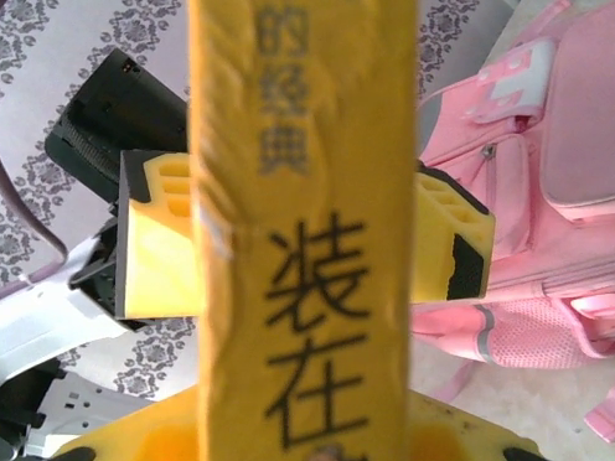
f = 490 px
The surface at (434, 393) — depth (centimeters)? About 52.2 cm
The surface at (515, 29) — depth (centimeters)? About 74.8 cm
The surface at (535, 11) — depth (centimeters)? About 72.5 cm
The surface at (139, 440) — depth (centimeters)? About 6.7 cm
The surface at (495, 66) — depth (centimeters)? About 49.6 cm
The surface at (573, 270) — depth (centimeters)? About 33.4 cm
